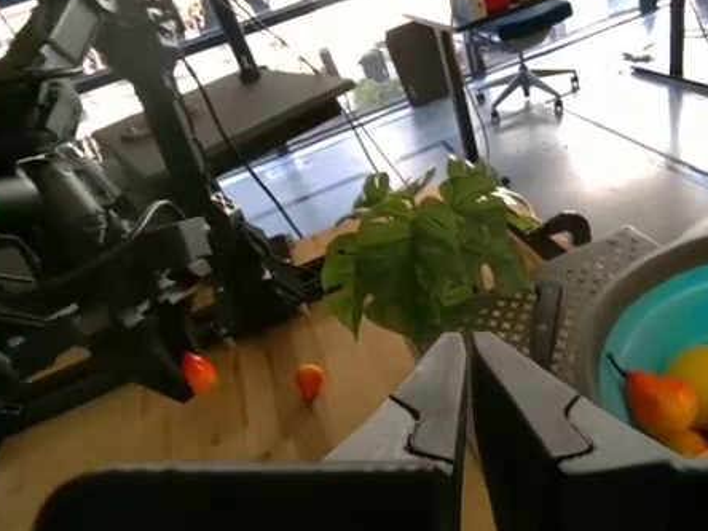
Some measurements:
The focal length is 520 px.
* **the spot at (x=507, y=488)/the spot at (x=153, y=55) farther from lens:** spot at (x=153, y=55)
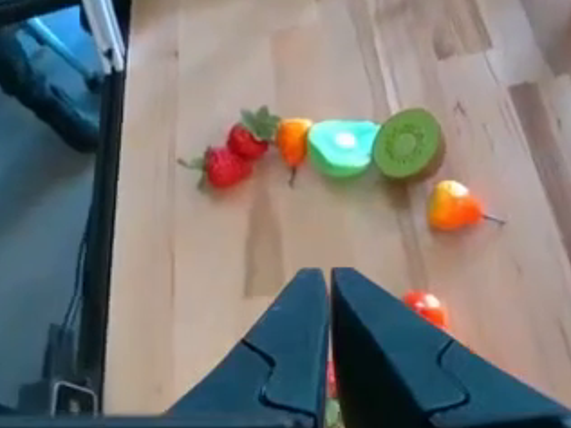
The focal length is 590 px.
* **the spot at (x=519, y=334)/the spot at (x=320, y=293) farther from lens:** spot at (x=519, y=334)
